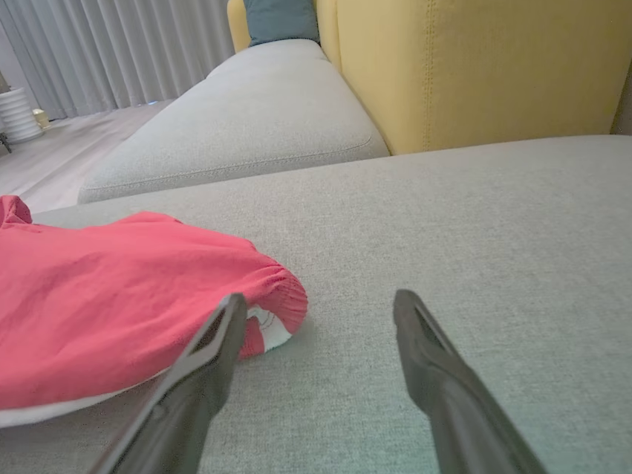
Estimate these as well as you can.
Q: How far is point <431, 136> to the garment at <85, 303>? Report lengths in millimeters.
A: About 508 mm.
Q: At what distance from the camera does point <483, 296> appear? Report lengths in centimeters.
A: About 20.1 cm.
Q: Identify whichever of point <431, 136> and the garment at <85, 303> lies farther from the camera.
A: Point <431, 136>.
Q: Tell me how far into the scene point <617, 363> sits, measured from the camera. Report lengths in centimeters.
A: About 15.7 cm.
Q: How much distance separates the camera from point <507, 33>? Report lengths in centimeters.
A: About 47.4 cm.
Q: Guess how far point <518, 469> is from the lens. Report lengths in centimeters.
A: About 5.3 cm.
